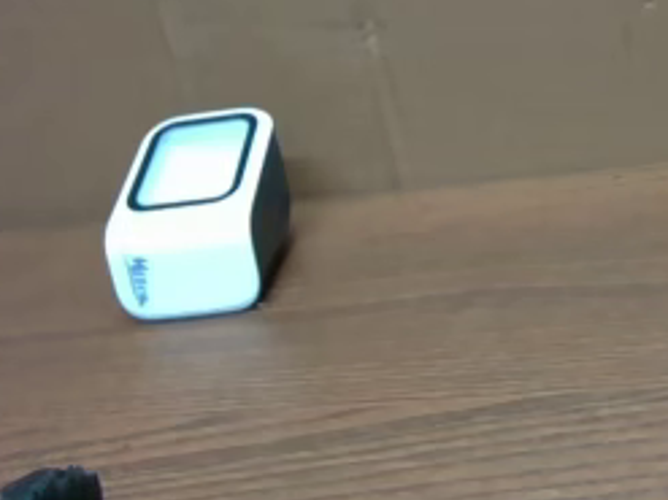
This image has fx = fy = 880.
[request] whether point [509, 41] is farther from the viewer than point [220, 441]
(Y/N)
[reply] Y
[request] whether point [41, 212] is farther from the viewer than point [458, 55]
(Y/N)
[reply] Y
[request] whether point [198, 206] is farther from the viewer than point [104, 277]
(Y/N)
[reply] N
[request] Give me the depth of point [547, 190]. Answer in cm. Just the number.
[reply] 59.7
